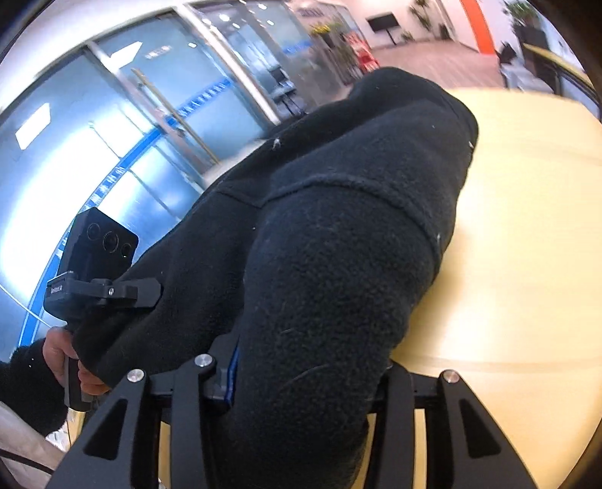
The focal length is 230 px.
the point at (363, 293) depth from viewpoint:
7.6 cm
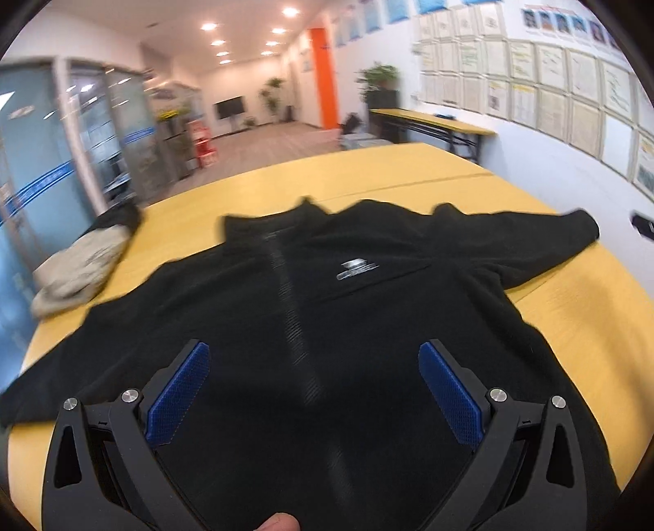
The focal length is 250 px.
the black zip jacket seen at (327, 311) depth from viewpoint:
32.4 cm
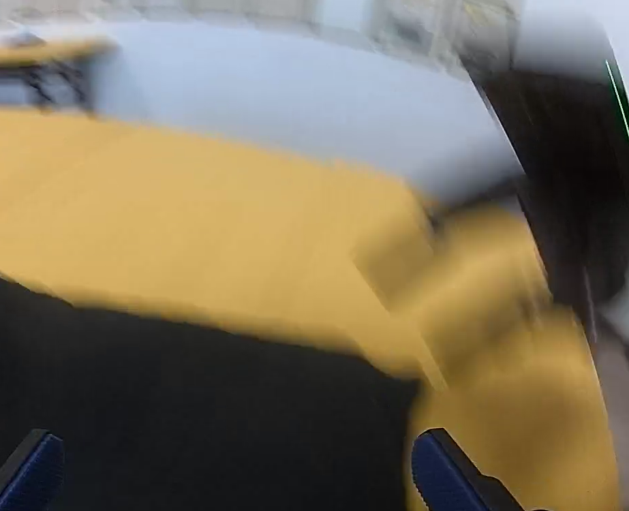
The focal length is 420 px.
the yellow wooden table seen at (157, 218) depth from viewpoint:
46.0 cm
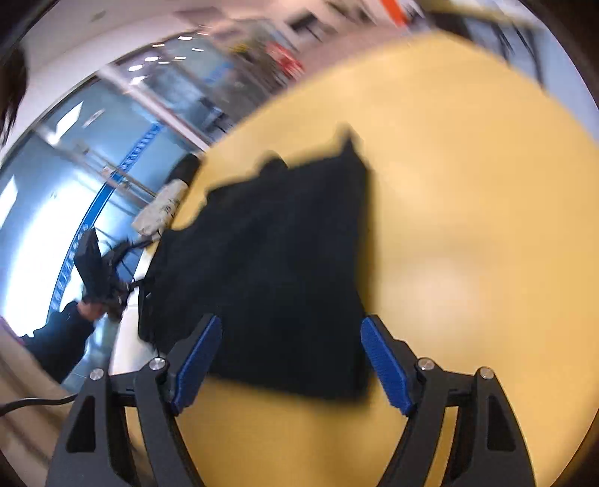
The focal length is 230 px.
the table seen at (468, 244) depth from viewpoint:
16.2 cm
